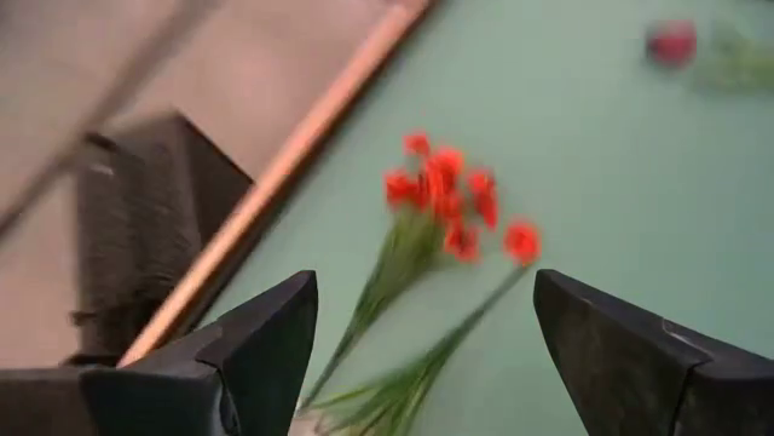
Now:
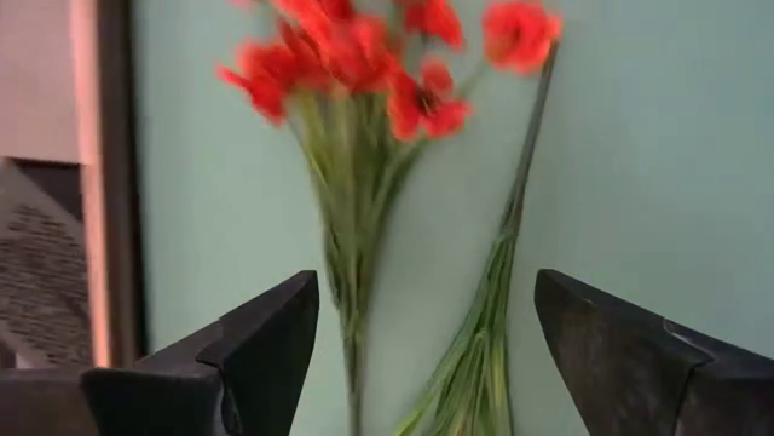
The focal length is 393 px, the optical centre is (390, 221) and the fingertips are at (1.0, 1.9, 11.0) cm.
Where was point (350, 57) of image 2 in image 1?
[442, 203]
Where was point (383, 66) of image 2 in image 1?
[455, 215]
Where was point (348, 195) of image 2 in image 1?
[398, 265]
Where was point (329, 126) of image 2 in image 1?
[411, 226]
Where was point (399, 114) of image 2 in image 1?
[448, 239]
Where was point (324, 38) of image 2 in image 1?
[436, 190]
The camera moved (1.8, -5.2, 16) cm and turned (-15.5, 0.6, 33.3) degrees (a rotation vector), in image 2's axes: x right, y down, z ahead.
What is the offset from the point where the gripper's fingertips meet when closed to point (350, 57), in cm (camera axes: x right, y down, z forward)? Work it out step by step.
Same point in image 1: (442, 203)
Lens distortion: small
With the camera's turn undone = (442, 203) rotated by (15.5, -0.6, -33.3) degrees = (390, 72)
Shift in x = 390 − 350 = 40 px
Pixels from centre = 390 − 390 = 0 px
Depth = (focal length × move right − pixels from centre × move ahead) / shift = (393 × 1.8 − 0 × 16) / 40 = (707.4 − 0) / 40 = 707.4 / 40 = 17.7 cm
Right of the camera = (x − centre x) × depth / focal length = (350 − 390) × 17.7 / 393 = -1.8 cm
Down from the camera = (y − centre y) × depth / focal length = (57 − 221) × 17.7 / 393 = -7.4 cm
From the fingertips = (right, down, depth) − fingertips = (-1.8, -7.4, 17.7) − (1.0, 1.9, 11.0) = (-2.8, -9.3, 6.7) cm
Between the fingers? no
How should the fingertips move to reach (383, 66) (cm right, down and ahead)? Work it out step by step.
Same point in image 1: (455, 215)
Lens distortion: small
With the camera's turn undone = (455, 215) rotated by (15.5, -0.6, -33.3) degrees = (408, 76)
Shift in x = 408 − 383 = 25 px
Pixels from centre = 408 − 390 = 18 px
Depth = (focal length × move right − pixels from centre × move ahead) / shift = (393 × 1.8 − 18 × 16) / 25 = (707.4 − 288) / 25 = 419.4 / 25 = 16.8 cm
Right of the camera = (x − centre x) × depth / focal length = (383 − 390) × 16.8 / 393 = -0.3 cm
Down from the camera = (y − centre y) × depth / focal length = (66 − 221) × 16.8 / 393 = -6.6 cm
From the fingertips = (right, down, depth) − fingertips = (-0.3, -6.6, 16.8) − (1.0, 1.9, 11.0) = (-1.3, -8.5, 5.8) cm
Between the fingers? no
